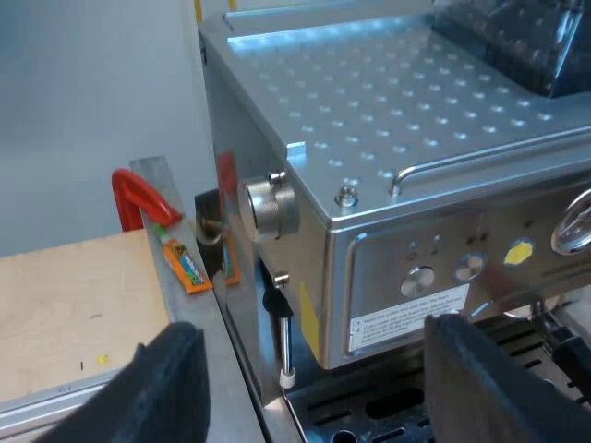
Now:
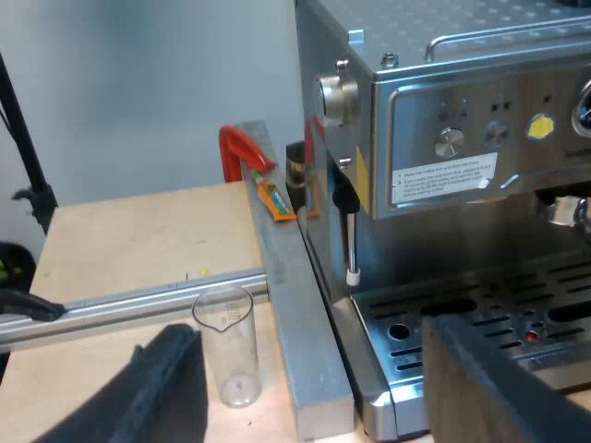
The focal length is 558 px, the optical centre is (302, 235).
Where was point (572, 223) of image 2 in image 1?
[529, 317]
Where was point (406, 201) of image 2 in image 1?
[365, 346]
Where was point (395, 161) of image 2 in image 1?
[354, 310]
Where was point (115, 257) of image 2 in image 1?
out of view
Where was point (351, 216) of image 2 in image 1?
[284, 320]
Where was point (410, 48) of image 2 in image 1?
[367, 170]
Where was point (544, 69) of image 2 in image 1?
[528, 196]
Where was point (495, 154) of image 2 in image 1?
[467, 286]
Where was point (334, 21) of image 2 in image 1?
[262, 118]
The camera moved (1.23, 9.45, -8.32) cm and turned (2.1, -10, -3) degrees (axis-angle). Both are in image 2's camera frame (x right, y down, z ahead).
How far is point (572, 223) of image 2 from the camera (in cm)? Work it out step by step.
Same point in image 1: (529, 317)
Lens distortion: small
With the camera's turn undone = (529, 317) rotated by (-2.1, 10, 3) degrees = (649, 362)
Parallax in y = 362 - 223 = 139 px
Pixels from centre = 362 - 235 = 127 px
Depth = (focal length * move down - pixels from centre * move ahead) / parallax = (558 * 9.45 - 127 * (-8.32)) / 139 = (5273.1 - (-1056.64)) / 139 = 6329.74 / 139 = 45.5 cm
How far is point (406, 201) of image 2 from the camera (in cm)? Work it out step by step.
Same point in image 1: (365, 346)
Lens distortion: small
With the camera's turn undone = (365, 346) rotated by (-2.1, 10, 3) degrees = (461, 378)
Parallax in y = 378 - 201 = 177 px
Pixels from centre = 378 - 235 = 143 px
Depth = (focal length * move down - pixels from centre * move ahead) / parallax = (558 * 9.45 - 143 * (-8.32)) / 177 = (5273.1 - (-1189.76)) / 177 = 6462.86 / 177 = 36.5 cm
